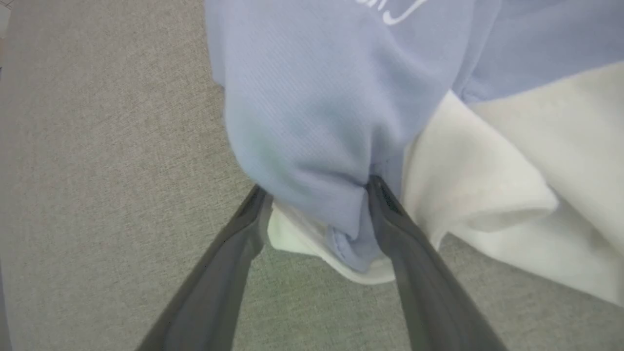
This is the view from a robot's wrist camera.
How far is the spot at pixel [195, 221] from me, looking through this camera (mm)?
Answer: 126 millimeters
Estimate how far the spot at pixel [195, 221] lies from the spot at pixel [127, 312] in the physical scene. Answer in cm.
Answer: 7 centimeters
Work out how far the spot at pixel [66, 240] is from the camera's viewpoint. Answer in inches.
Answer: 6 inches
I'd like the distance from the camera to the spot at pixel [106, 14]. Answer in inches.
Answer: 6 inches
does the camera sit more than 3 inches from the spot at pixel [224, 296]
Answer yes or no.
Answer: no
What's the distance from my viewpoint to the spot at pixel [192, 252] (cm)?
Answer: 13 centimeters
